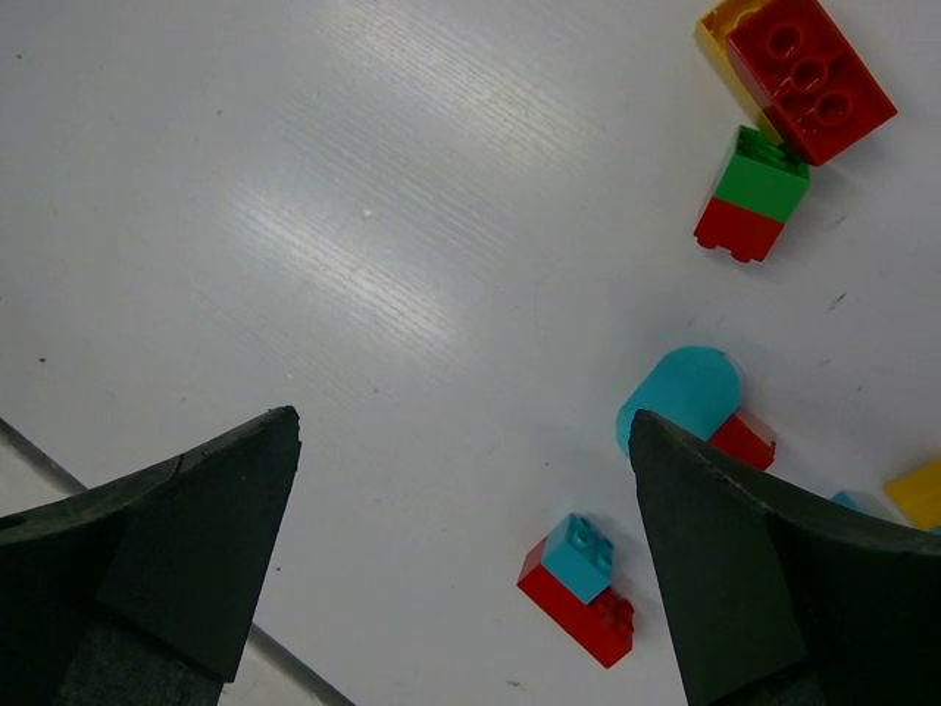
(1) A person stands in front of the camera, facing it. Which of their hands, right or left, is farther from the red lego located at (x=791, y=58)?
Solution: right
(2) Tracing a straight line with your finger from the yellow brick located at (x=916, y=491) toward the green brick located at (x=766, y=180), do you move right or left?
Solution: left
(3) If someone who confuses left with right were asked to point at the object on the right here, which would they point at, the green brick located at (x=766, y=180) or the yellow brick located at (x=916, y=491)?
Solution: the green brick
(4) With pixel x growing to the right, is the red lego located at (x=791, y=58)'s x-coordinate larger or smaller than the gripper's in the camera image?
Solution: larger
